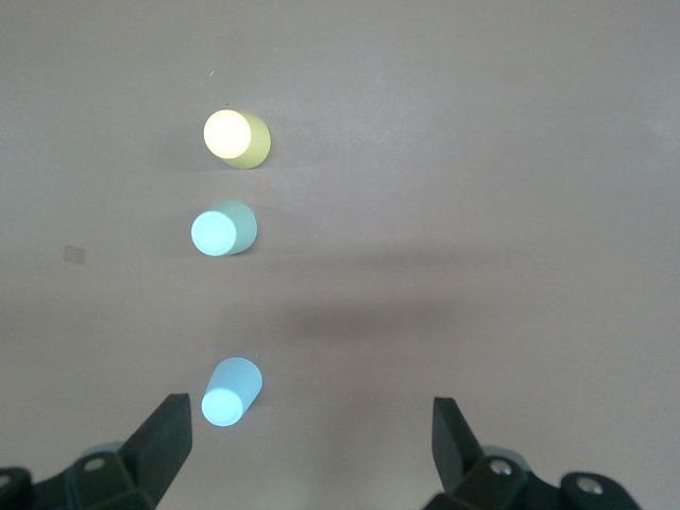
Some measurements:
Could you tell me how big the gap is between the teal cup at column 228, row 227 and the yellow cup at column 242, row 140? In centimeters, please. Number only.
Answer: 5
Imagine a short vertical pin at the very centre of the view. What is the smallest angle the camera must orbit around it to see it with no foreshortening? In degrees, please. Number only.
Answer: 80
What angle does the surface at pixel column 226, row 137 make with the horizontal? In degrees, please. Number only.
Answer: 0
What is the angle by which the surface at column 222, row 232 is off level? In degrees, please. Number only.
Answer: 0
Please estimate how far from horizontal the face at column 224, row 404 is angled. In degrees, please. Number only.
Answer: 4
